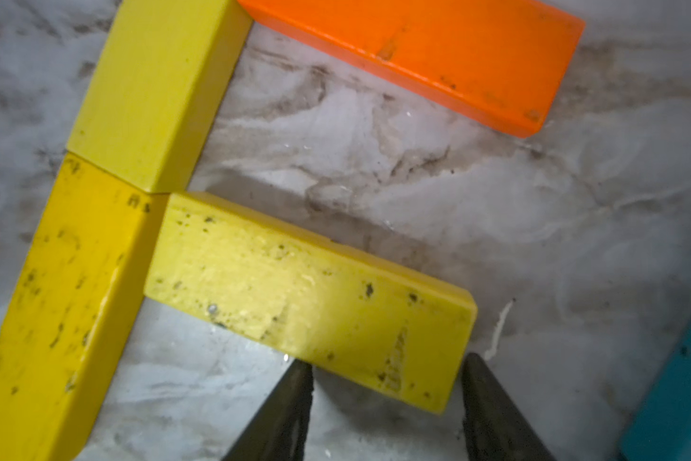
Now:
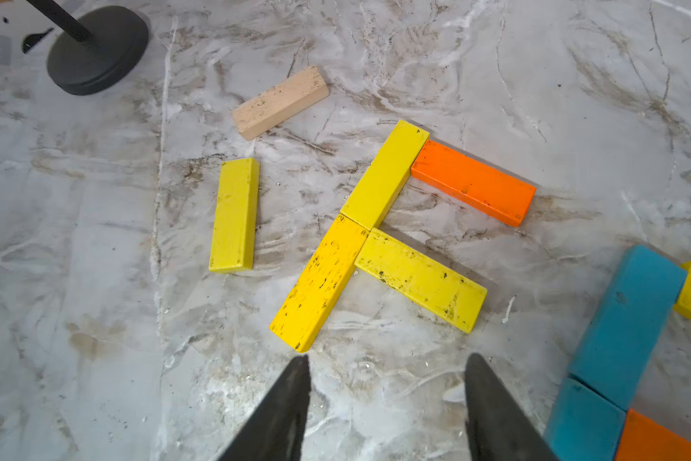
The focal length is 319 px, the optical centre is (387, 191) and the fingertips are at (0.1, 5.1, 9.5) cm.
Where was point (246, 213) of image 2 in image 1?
out of view
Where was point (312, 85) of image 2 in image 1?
out of view
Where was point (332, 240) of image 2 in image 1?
[62, 226]
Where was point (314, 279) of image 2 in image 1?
[36, 328]
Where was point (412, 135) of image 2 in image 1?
out of view
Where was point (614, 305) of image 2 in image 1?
out of view
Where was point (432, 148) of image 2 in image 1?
out of view
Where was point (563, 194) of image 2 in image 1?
[642, 35]
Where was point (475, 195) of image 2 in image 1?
[415, 63]
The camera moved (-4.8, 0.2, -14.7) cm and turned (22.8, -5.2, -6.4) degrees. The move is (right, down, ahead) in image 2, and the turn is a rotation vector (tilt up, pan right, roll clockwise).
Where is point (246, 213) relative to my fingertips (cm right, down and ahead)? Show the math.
In image 1: out of view, so can't triangulate
Estimated depth ≈ 25.9 cm
Right of the camera ≈ -11.4 cm
Down from the camera ≈ 1.6 cm
Offset = (right, down, depth) - fingertips = (-11.4, 1.6, 25.9) - (0.1, 5.1, 9.5) = (-11.5, -3.5, 16.4) cm
Would closing now pinch that exact spot? no
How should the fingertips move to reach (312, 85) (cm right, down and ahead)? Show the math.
In image 1: out of view, so can't triangulate
Estimated depth ≈ 29.6 cm
Right of the camera ≈ -7.0 cm
Down from the camera ≈ -9.2 cm
Offset = (right, down, depth) - fingertips = (-7.0, -9.2, 29.6) - (0.1, 5.1, 9.5) = (-7.1, -14.3, 20.1) cm
Would closing now pinch that exact spot? no
